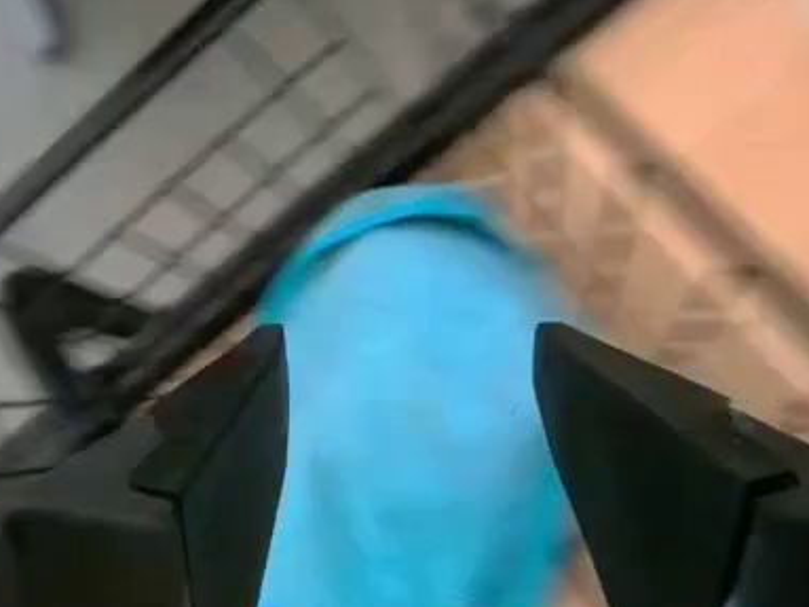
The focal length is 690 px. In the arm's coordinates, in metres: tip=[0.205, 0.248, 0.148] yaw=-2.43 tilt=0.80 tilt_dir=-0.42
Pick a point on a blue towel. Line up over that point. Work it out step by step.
Blue towel: at (417, 396)
Spot straight below the gripper: (554, 441)
Offset right in the image ≈ -0.036 m
Offset up in the image ≈ 0.012 m
Image right, in the arm's axes = (cos(yaw), sin(yaw)) = (cos(-2.43), sin(-2.43)) = (-0.757, -0.653)
Image up, in the arm's axes = (-sin(yaw), cos(yaw)) = (0.653, -0.757)
Move = offset right × image right + offset up × image up = -0.036 × (-0.757, -0.653) + 0.012 × (0.653, -0.757) = (0.035, 0.014) m
Goal = tip + move = (0.205, 0.248) + (0.035, 0.014) = (0.240, 0.262) m
Length of the move = √(0.035² + 0.014²) = 0.038 m
Lined up before moving (within 0.02 m)? 0.038 ≥ 0.02, so no
